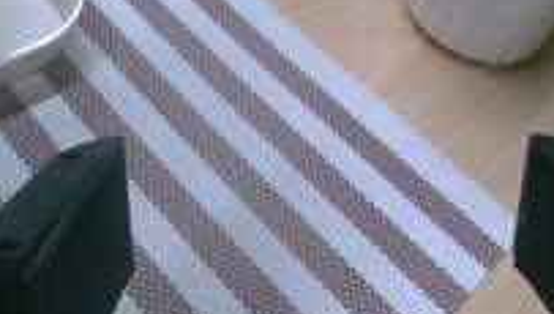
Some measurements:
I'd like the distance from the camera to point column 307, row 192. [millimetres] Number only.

194

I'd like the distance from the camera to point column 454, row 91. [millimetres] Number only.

236

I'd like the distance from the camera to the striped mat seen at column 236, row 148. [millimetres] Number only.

198

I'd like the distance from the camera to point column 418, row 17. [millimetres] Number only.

247

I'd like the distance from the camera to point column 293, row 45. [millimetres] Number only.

232

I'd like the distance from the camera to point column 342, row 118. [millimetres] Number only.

216

